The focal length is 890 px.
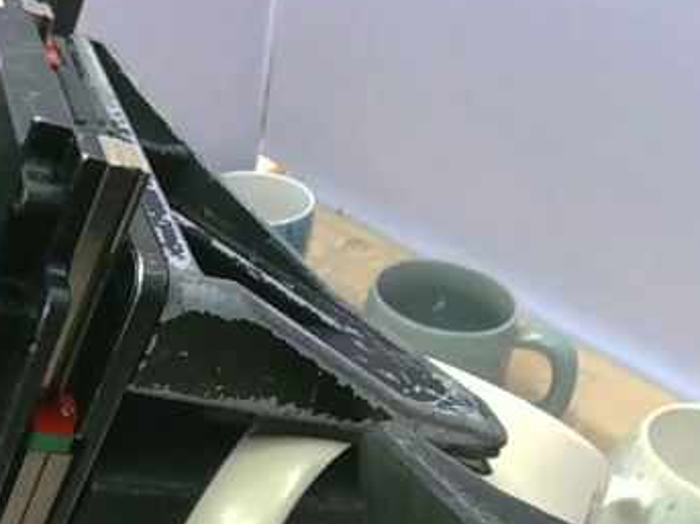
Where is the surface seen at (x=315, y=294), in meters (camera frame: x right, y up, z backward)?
(-0.008, -0.007, -0.181)

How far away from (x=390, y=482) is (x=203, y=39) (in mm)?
735

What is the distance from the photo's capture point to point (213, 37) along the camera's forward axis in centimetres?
82.4

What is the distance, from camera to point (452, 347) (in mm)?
532

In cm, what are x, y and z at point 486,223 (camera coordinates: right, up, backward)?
(10.7, 3.0, -77.3)

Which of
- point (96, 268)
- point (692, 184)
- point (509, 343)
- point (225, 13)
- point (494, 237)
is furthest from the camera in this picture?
point (225, 13)

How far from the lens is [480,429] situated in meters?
0.170

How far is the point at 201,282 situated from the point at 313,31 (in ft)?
2.458

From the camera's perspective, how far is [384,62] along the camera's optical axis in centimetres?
80.2

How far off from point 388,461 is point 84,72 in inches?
3.64

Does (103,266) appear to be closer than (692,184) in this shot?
Yes

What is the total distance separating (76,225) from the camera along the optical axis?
11.9cm

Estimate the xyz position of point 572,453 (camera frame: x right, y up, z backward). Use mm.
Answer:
(48, -42, -204)

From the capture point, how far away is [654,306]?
2.277ft

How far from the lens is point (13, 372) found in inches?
4.90

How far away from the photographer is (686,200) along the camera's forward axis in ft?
2.165

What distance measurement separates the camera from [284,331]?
13.7 centimetres

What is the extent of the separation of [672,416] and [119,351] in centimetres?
42.6

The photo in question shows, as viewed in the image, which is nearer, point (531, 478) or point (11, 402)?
point (11, 402)

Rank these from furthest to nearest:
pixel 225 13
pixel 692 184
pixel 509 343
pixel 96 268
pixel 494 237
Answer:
pixel 225 13 > pixel 494 237 > pixel 692 184 > pixel 509 343 > pixel 96 268

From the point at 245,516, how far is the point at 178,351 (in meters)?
0.033

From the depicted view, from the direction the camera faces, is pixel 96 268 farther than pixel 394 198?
No

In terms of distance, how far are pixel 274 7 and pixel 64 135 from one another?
78.3cm
